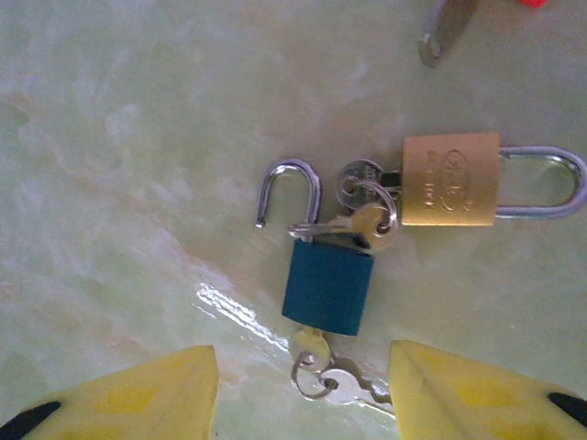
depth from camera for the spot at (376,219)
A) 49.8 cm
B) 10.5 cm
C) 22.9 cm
B
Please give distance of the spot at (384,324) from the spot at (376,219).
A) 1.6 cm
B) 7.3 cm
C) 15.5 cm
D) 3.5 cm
D
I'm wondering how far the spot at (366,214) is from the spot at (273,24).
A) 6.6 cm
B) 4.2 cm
A
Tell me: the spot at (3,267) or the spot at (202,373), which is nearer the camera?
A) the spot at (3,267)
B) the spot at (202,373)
B
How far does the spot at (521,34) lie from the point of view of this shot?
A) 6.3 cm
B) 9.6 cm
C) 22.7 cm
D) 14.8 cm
B
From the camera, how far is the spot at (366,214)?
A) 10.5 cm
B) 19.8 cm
A
